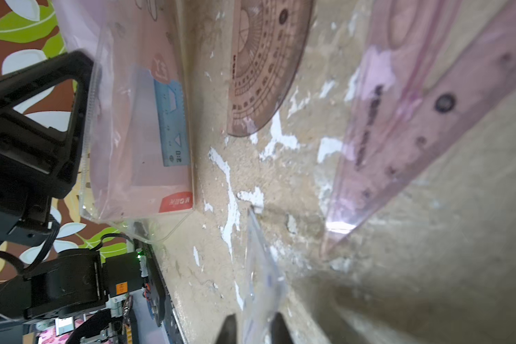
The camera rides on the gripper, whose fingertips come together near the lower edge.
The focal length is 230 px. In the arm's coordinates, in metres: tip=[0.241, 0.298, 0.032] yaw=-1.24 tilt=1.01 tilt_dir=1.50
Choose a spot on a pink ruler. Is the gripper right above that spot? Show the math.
Pink ruler: pixel (407, 123)
Going straight down, the gripper lands at: (295, 306)
Error right in the image: about 0.043 m
Error up in the image: about 0.072 m
Image right, in the arm's axes = (cos(yaw), sin(yaw)) = (cos(-1.24), sin(-1.24)) = (0.325, -0.946)
Image up, in the arm's axes = (-sin(yaw), cos(yaw)) = (0.946, 0.325)
Move = error right * image right + error up * image up = 0.043 * (0.325, -0.946) + 0.072 * (0.946, 0.325) = (0.082, -0.017) m
New position = tip + move = (0.241, 0.298) + (0.082, -0.017) = (0.323, 0.281) m
Length of the move = sqrt(0.082^2 + (-0.017)^2) = 0.084 m
Lined up (within 0.02 m)? 0.084 >= 0.02, so no
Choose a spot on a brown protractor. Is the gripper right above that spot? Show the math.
Brown protractor: pixel (271, 12)
Going straight down, the gripper lands at: (295, 306)
Error right in the image: about -0.015 m
Error up in the image: about 0.123 m
Image right, in the arm's axes = (cos(yaw), sin(yaw)) = (cos(-1.24), sin(-1.24)) = (0.325, -0.946)
Image up, in the arm's axes = (-sin(yaw), cos(yaw)) = (0.946, 0.325)
Move = error right * image right + error up * image up = -0.015 * (0.325, -0.946) + 0.123 * (0.946, 0.325) = (0.111, 0.054) m
New position = tip + move = (0.241, 0.298) + (0.111, 0.054) = (0.352, 0.352) m
Length of the move = sqrt(0.111^2 + 0.054^2) = 0.123 m
Lined up (within 0.02 m)? 0.123 >= 0.02, so no
